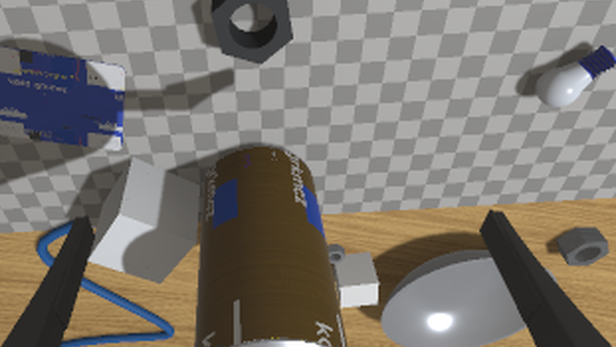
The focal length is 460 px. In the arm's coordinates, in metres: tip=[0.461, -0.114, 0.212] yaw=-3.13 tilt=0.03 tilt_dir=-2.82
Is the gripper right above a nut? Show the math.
Nut: at (260, 38)
Going straight down, the gripper lands at: (261, 26)
Gap right in the image ≈ -0.001 m
Gap up in the image ≈ -0.002 m
Image right, in the arm's axes = (cos(yaw), sin(yaw)) = (cos(-3.13), sin(-3.13)) = (-1.000, -0.012)
Image up, in the arm's axes = (-sin(yaw), cos(yaw)) = (0.012, -1.000)
Move = gap right × image right + gap up × image up = -0.001 × (-1.000, -0.012) + (-0.002) × (0.012, -1.000) = (0.001, 0.002) m
Target = tip + move = (0.461, -0.114) + (0.001, 0.002) = (0.462, -0.112) m
Distance to move = √(0.001² + 0.002²) = 0.002 m
Lined up (within 0.02 m)? 0.002 < 0.02, so yes
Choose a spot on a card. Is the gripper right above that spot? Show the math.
Card: at (32, 94)
Going straight down, the gripper lands at: (261, 26)
Gap right in the image ≈ -0.114 m
Gap up in the image ≈ -0.033 m
Image right, in the arm's axes = (cos(yaw), sin(yaw)) = (cos(-3.13), sin(-3.13)) = (-1.000, -0.012)
Image up, in the arm's axes = (-sin(yaw), cos(yaw)) = (0.012, -1.000)
Move = gap right × image right + gap up × image up = -0.114 × (-1.000, -0.012) + (-0.033) × (0.012, -1.000) = (0.114, 0.034) m
Target = tip + move = (0.461, -0.114) + (0.114, 0.034) = (0.575, -0.080) m
Distance to move = √(0.114² + 0.034²) = 0.119 m
Lined up (within 0.02 m)? 0.119 ≥ 0.02, so no
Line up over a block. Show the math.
Block: at (147, 223)
Going straight down, the gripper lands at: (261, 26)
Gap right in the image ≈ -0.060 m
Gap up in the image ≈ -0.085 m
Image right, in the arm's axes = (cos(yaw), sin(yaw)) = (cos(-3.13), sin(-3.13)) = (-1.000, -0.012)
Image up, in the arm's axes = (-sin(yaw), cos(yaw)) = (0.012, -1.000)
Move = gap right × image right + gap up × image up = -0.060 × (-1.000, -0.012) + (-0.085) × (0.012, -1.000) = (0.059, 0.086) m
Target = tip + move = (0.461, -0.114) + (0.059, 0.086) = (0.520, -0.028) m
Distance to move = √(0.059² + 0.086²) = 0.104 m
Lined up before the move (within 0.02 m)? 0.104 ≥ 0.02, so no
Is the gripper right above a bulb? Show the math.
Bulb: at (573, 78)
Going straight down, the gripper lands at: (261, 26)
Gap right in the image ≈ 0.149 m
Gap up in the image ≈ -0.024 m
Image right, in the arm's axes = (cos(yaw), sin(yaw)) = (cos(-3.13), sin(-3.13)) = (-1.000, -0.012)
Image up, in the arm's axes = (-sin(yaw), cos(yaw)) = (0.012, -1.000)
Move = gap right × image right + gap up × image up = 0.149 × (-1.000, -0.012) + (-0.024) × (0.012, -1.000) = (-0.149, 0.022) m
Target = tip + move = (0.461, -0.114) + (-0.149, 0.022) = (0.312, -0.092) m
Distance to move = √((-0.149)² + 0.022²) = 0.151 m
Lined up (within 0.02 m)? 0.151 ≥ 0.02, so no
